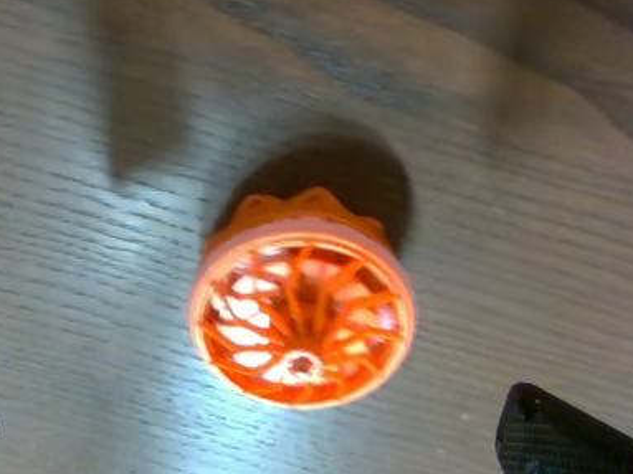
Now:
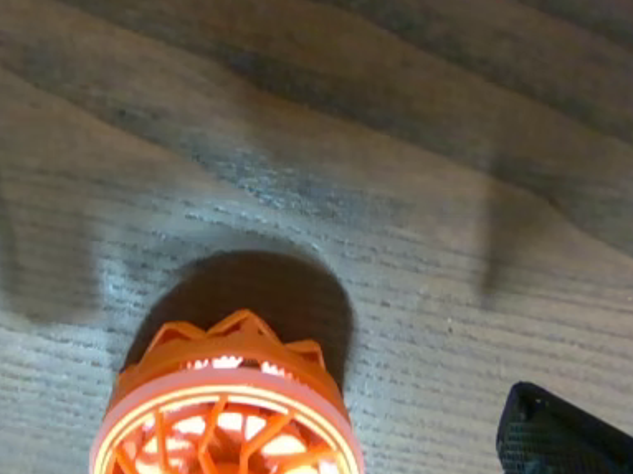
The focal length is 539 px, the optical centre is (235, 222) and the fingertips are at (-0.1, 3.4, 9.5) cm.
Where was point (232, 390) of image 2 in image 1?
[317, 237]
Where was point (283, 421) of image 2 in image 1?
[355, 269]
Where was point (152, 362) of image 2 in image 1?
[242, 220]
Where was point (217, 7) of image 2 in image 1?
out of view
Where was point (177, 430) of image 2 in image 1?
[267, 271]
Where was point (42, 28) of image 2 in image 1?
out of view
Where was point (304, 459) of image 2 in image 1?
[367, 304]
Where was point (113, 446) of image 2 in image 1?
[209, 282]
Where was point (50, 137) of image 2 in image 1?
[172, 24]
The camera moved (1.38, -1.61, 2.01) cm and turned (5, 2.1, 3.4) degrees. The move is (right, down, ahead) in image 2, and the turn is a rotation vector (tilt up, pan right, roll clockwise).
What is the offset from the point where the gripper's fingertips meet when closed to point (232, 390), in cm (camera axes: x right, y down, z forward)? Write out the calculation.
Match in image 1: (317, 237)
Lens distortion: small
Without the rotation = (317, 237) rotated by (-5, -2.1, -3.4) degrees = (299, 280)
Shift in y = 280 - 390 = -110 px
Pixels from centre = 280 - 222 = 58 px
Depth = (focal length * move down - pixels from centre * move ahead) / shift = (539 * (-1.61) - 58 * 2.01) / (-110) = (-867.79 - 116.58) / (-110) = -984.37 / (-110) = 8.9 cm
Right of the camera = (x - centre x) * depth / focal length = (232 - 235) * 8.9 / 539 = 0.0 cm
Down from the camera = (y - centre y) * depth / focal length = (390 - 222) * 8.9 / 539 = 2.8 cm
From the fingertips = (right, down, depth) - fingertips = (0.0, 2.8, 8.9) - (-0.1, 3.4, 9.5) = (0.1, -0.6, -0.6) cm
Is that point where the fingertips would close? yes
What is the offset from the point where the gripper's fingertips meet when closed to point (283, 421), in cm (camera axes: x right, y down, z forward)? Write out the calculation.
Match in image 1: (355, 269)
Lens distortion: small
Without the rotation = (355, 269) rotated by (-5, -2.1, -3.4) degrees = (340, 310)
Shift in y = 310 - 421 = -111 px
Pixels from centre = 310 - 222 = 88 px
Depth = (focal length * move down - pixels from centre * move ahead) / shift = (539 * (-1.61) - 88 * 2.01) / (-111) = (-867.79 - 176.88) / (-111) = -1044.67 / (-111) = 9.4 cm
Right of the camera = (x - centre x) * depth / focal length = (283 - 235) * 9.4 / 539 = 0.8 cm
Down from the camera = (y - centre y) * depth / focal length = (421 - 222) * 9.4 / 539 = 3.5 cm
From the fingertips = (right, down, depth) - fingertips = (0.8, 3.5, 9.4) - (-0.1, 3.4, 9.5) = (0.9, 0.1, -0.1) cm
Is that point where the fingertips would close? yes
